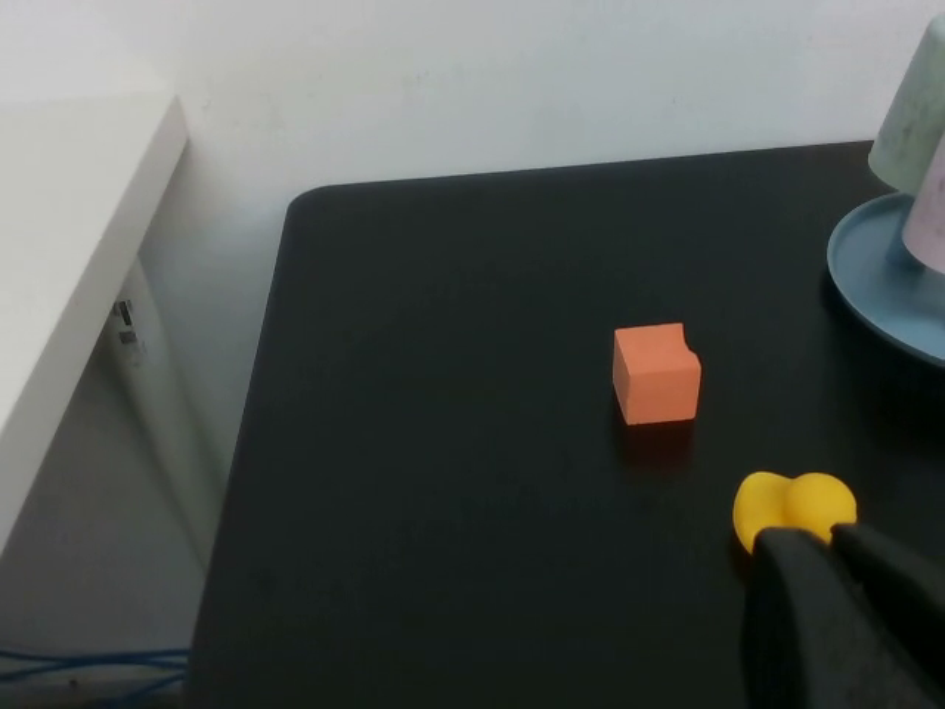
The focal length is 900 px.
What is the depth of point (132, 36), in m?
0.666
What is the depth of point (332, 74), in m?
0.684
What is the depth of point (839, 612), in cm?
9.2
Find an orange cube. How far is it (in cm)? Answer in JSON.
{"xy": [656, 372], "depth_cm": 46.8}
